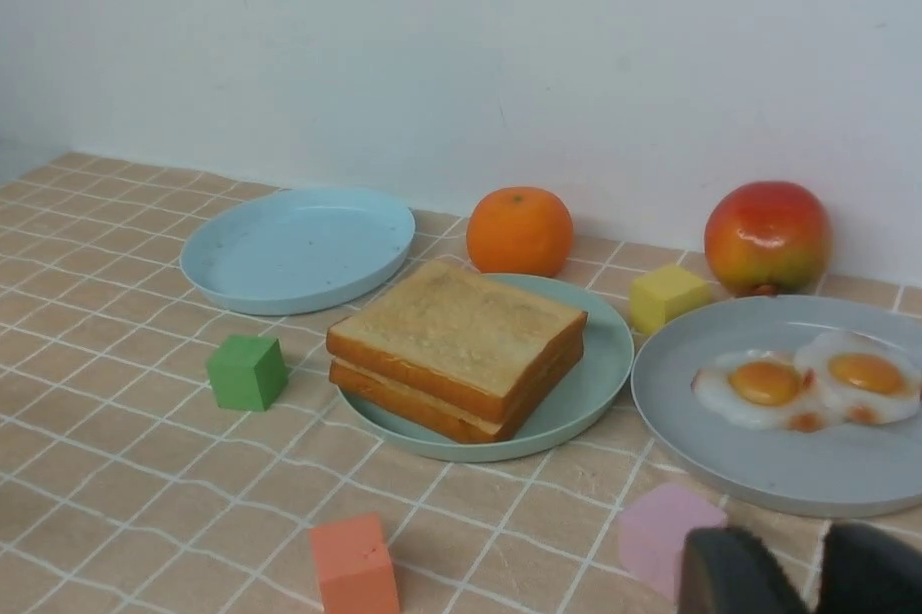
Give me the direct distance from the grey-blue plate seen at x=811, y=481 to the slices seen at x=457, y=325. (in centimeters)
20.9
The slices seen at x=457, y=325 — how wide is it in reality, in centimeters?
12.5
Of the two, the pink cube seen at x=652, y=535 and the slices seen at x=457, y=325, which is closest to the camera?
pink cube
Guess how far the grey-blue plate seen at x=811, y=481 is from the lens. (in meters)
0.469
